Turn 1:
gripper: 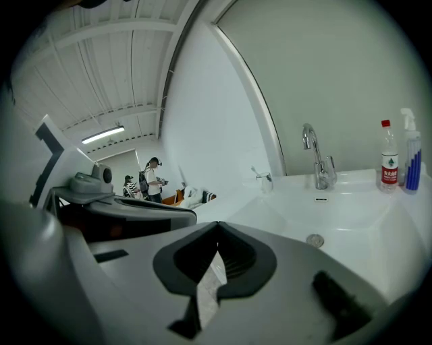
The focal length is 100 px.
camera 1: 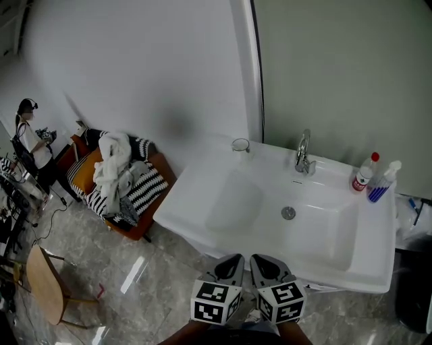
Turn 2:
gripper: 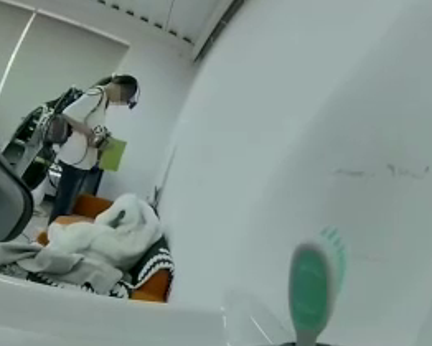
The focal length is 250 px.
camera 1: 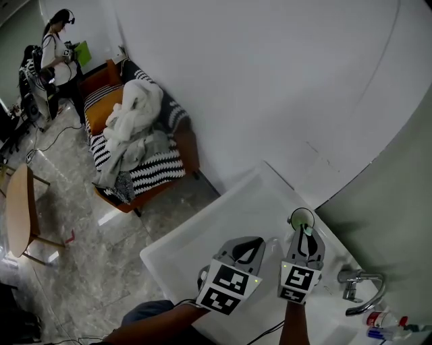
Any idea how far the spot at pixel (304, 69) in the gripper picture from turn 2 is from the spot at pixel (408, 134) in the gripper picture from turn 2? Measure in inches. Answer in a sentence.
It comes to 12.0 in.
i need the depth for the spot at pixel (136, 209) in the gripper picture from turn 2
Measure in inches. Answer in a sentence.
It's about 42.4 in away.
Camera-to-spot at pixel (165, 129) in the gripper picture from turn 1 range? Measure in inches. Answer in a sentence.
The depth is 106.5 in.
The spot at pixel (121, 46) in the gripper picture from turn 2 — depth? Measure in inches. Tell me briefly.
About 158.2 in from the camera.
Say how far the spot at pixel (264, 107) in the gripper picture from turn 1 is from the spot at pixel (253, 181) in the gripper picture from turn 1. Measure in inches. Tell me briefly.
Straight line: 20.0 in.
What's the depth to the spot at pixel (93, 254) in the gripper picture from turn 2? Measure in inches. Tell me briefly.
36.6 in from the camera.
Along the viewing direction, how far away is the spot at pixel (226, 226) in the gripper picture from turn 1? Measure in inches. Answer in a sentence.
The spot at pixel (226, 226) in the gripper picture from turn 1 sits about 3.7 in away.
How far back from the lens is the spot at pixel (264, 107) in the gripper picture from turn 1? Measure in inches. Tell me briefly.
Somewhere near 23.2 in.
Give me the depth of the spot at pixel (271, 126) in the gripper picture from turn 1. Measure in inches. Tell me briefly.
About 23.7 in from the camera.
